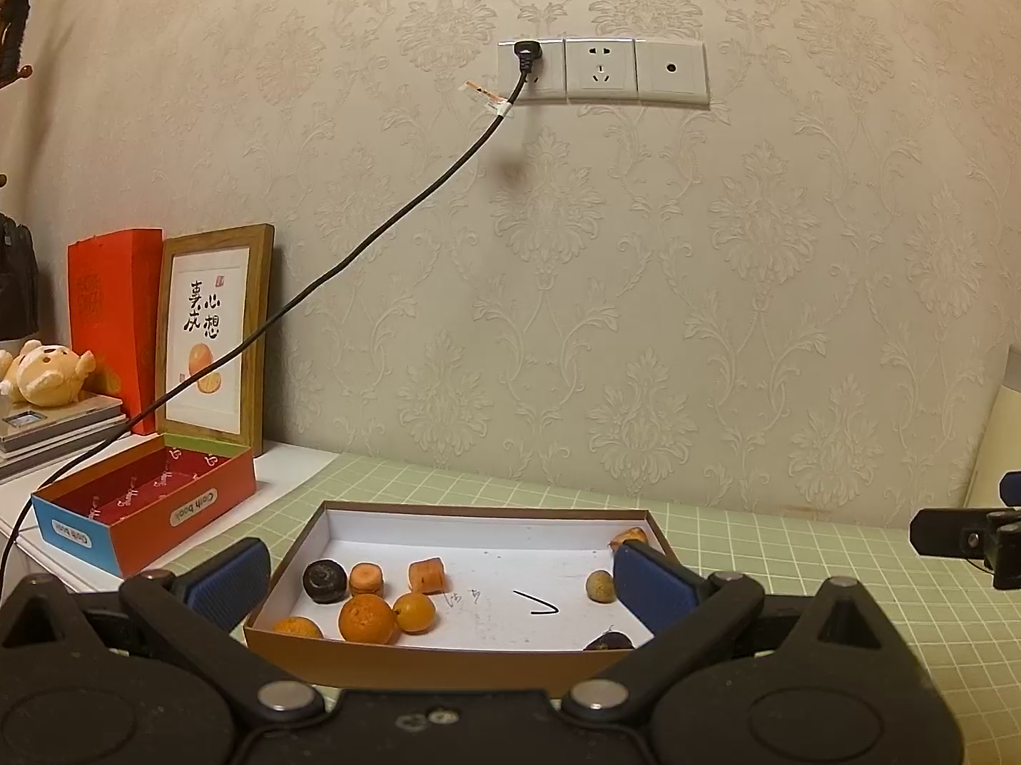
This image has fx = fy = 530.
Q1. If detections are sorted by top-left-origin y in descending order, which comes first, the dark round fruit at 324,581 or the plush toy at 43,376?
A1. The dark round fruit

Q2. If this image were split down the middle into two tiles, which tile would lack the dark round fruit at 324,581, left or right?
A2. Right

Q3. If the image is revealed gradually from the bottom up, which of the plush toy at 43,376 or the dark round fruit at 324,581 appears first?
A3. The dark round fruit

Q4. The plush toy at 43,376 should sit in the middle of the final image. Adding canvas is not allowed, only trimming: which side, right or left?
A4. Right

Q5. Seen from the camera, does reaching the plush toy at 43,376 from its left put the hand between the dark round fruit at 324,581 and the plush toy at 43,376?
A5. No

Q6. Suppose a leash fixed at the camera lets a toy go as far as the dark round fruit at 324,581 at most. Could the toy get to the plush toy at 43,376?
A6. No

